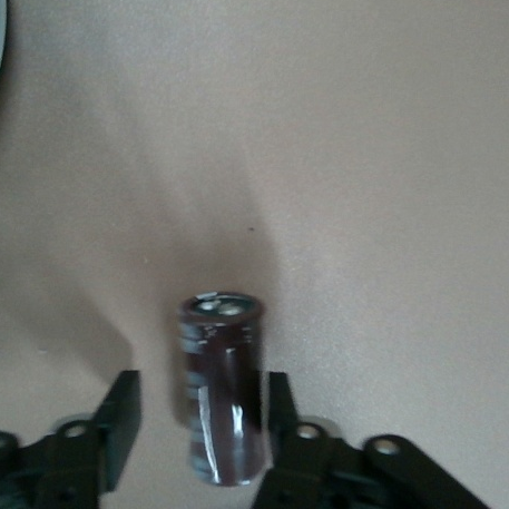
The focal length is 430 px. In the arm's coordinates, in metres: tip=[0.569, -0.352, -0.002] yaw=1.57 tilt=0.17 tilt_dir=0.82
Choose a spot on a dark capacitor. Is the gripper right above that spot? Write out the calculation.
Dark capacitor: pixel (223, 387)
Spot straight below the gripper: (202, 409)
Error right in the picture ≈ 0.005 m
Error up in the picture ≈ 0.025 m
Picture right, in the arm's axes = (cos(yaw), sin(yaw)) = (cos(1.57), sin(1.57)) = (0.001, 1.000)
Picture up, in the arm's axes = (-sin(yaw), cos(yaw)) = (-1.000, 0.001)
Move = error right * picture right + error up * picture up = 0.005 * (0.001, 1.000) + 0.025 * (-1.000, 0.001) = (-0.025, 0.005) m
Goal = tip + move = (0.569, -0.352) + (-0.025, 0.005) = (0.544, -0.347) m
Distance to move = sqrt((-0.025)^2 + 0.005^2) = 0.025 m
Lined up (within 0.02 m)? 0.025 >= 0.02, so no
